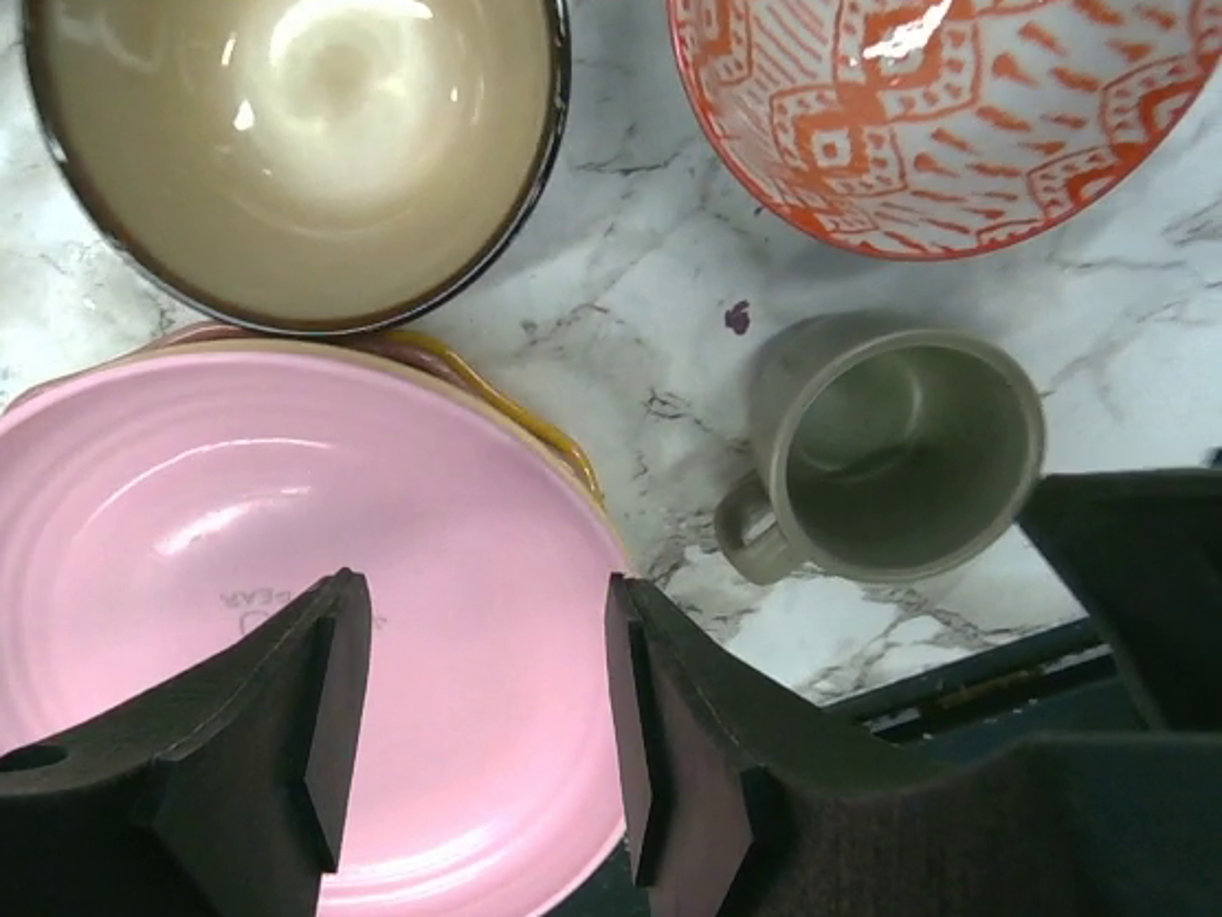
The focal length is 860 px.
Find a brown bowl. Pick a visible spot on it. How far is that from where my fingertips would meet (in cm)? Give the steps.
Where the fingertips would meet: pixel (487, 597), depth ≈ 14.9 cm
Brown bowl: pixel (310, 137), depth ≈ 22.5 cm
Forward = object depth - fingertip depth = 22.5 - 14.9 = 7.6 cm
Right of the fingertips ≈ -5.0 cm
Down from the fingertips ≈ -11.1 cm
Straight-line distance = sqrt(forward^2 + right^2 + down^2) = sqrt(7.6^2 + (-5.0)^2 + (-11.1)^2) = 14.4 cm
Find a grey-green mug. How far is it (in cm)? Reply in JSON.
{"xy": [897, 427], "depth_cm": 25.2}
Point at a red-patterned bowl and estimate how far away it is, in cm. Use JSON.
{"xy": [921, 104], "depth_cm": 21.8}
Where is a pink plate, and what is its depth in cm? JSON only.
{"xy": [150, 504], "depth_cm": 22.0}
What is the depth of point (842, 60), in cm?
21.8
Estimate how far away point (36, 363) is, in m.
0.260
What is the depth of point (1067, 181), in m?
0.189
